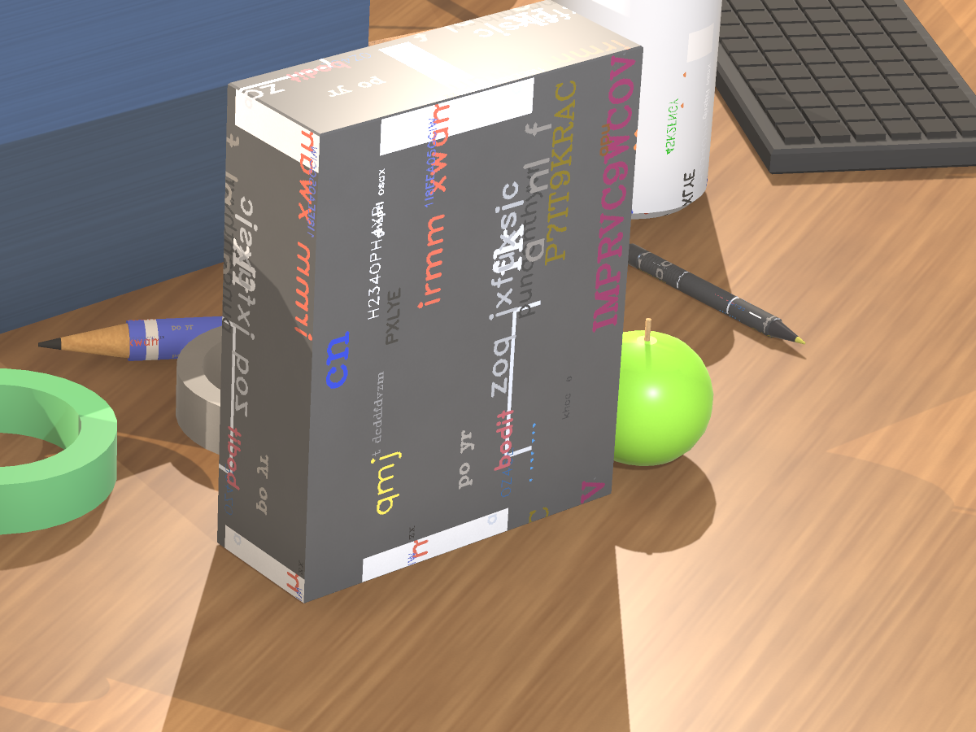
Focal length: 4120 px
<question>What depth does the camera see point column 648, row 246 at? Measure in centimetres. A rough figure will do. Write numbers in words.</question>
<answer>two hundred three centimetres</answer>
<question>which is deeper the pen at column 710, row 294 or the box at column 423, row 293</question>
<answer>the pen</answer>
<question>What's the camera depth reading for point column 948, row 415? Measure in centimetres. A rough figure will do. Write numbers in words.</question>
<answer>one hundred eighty-eight centimetres</answer>
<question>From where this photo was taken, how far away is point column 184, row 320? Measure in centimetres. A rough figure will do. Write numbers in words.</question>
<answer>one hundred eighty-nine centimetres</answer>
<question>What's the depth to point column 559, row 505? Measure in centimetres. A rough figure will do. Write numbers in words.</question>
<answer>one hundred seventy-eight centimetres</answer>
